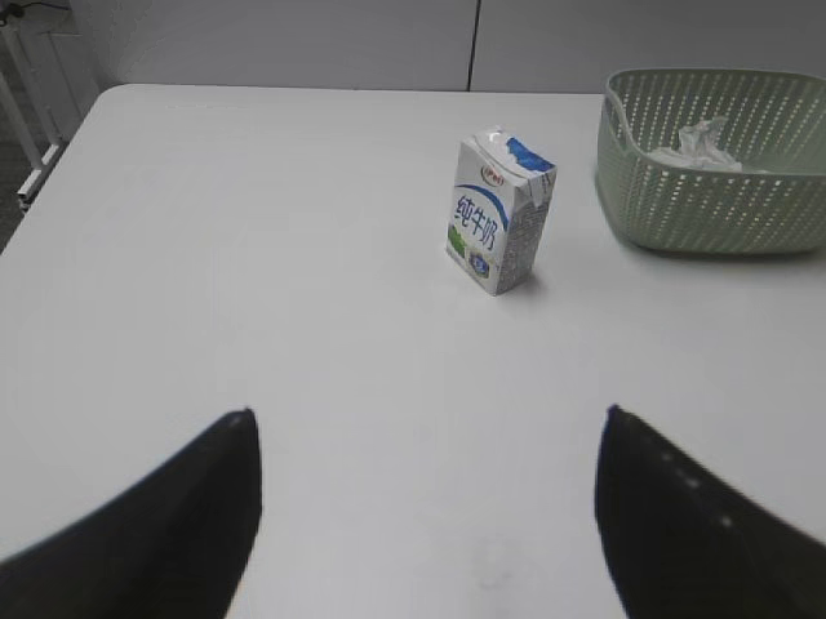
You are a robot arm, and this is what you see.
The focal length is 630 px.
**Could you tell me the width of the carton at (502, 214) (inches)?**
2.9 inches

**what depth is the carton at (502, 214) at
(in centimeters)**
43.5 centimeters

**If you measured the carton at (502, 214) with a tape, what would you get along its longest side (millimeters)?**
115 millimeters

